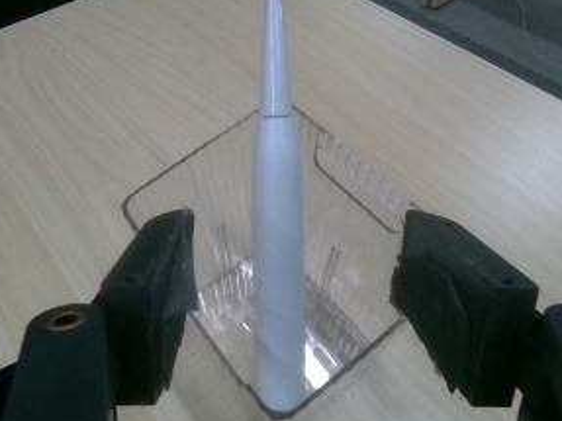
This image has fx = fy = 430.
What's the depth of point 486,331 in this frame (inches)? Depth: 2.8 inches.
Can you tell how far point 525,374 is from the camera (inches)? 2.8 inches.
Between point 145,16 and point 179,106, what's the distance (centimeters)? Close to 15.3 centimeters.
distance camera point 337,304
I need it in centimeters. 26.3 centimeters or so.
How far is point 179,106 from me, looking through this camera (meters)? I'd estimate 0.365 meters.
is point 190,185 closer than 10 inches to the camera Yes.
